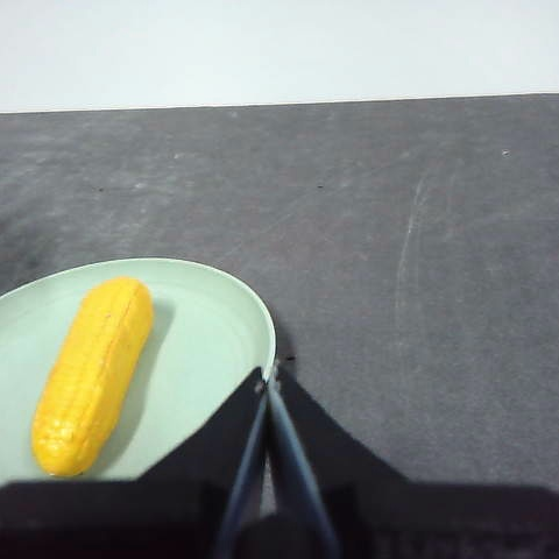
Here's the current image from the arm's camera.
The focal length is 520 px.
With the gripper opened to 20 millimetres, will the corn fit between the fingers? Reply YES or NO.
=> NO
